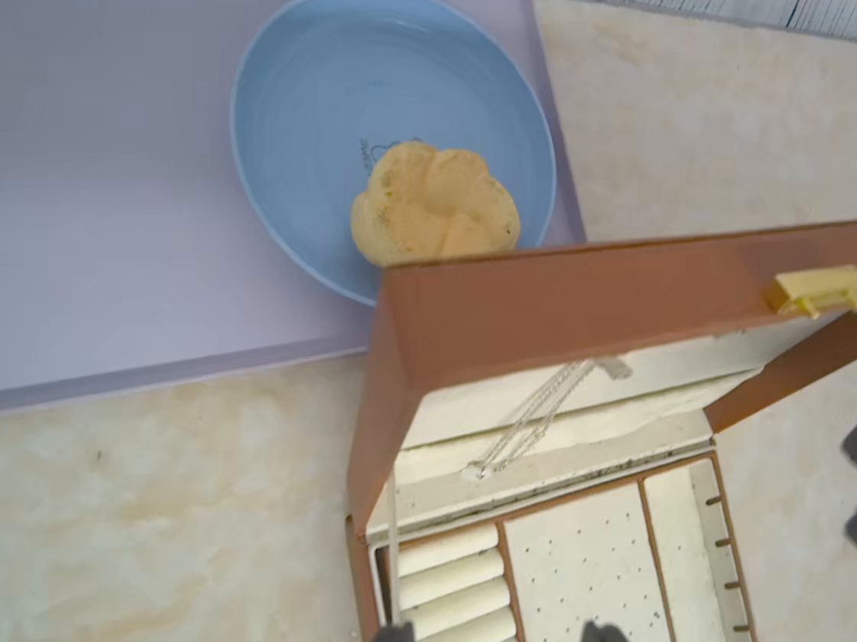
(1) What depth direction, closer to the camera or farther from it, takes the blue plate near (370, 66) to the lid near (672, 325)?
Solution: closer
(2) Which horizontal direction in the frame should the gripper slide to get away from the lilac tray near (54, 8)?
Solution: right
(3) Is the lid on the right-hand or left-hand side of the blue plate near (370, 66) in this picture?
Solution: right
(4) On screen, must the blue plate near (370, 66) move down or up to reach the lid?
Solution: down
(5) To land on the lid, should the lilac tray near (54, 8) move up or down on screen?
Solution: down
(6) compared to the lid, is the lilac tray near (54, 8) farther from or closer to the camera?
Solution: farther
